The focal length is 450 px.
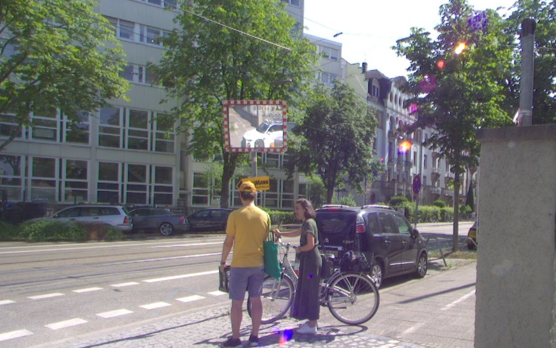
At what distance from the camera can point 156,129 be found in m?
34.5

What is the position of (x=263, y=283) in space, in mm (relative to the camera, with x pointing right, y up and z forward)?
(-157, -1203, 5150)

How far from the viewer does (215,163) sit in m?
36.8

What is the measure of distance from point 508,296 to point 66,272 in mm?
9262

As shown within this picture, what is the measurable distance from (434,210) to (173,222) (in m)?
45.8

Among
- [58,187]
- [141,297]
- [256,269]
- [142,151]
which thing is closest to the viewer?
[256,269]

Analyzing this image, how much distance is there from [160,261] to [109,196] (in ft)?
72.3

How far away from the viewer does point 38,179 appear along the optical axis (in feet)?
103

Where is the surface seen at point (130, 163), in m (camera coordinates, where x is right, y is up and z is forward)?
(-10.23, 0.62, 33.68)

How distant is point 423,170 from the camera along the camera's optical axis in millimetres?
73582

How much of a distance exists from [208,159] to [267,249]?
29.3 meters

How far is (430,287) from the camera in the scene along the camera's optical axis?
28.9ft

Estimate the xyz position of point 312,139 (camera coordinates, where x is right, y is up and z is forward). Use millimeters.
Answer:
(2841, 2666, 36689)

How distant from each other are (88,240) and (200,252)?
658 centimetres

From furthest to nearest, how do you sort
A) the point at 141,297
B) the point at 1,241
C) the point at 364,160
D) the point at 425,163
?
1. the point at 425,163
2. the point at 364,160
3. the point at 1,241
4. the point at 141,297

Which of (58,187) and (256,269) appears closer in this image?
(256,269)

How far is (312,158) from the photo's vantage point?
3726 centimetres

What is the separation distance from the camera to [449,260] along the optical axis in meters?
14.3

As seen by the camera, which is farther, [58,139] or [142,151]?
[142,151]

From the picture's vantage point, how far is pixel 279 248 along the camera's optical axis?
5026 mm

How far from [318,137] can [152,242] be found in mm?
20052

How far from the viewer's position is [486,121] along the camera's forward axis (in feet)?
51.4

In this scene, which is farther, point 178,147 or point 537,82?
point 178,147
